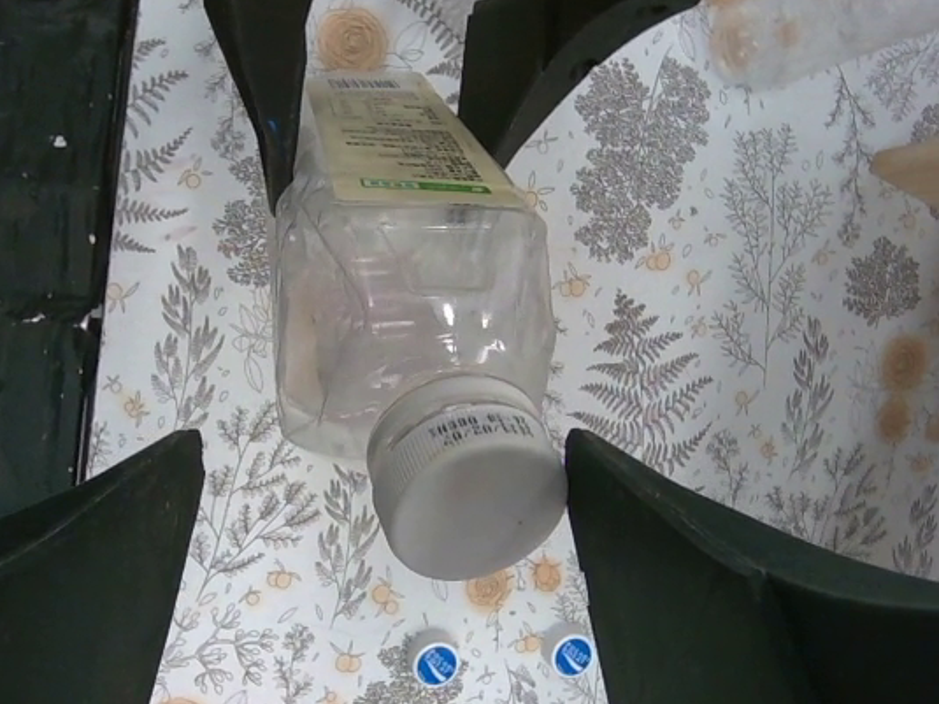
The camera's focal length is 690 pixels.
(1) If the picture were mirrored top-to-bottom, would the bottle at (415,315) then sit nearer the bottom edge than the white cap at (469,487)?
a: yes
b: no
Solution: a
(2) After turning the picture upside down, would the white cap at (469,487) end up nearer the top edge than the bottle at (415,315)?
a: yes
b: no
Solution: a
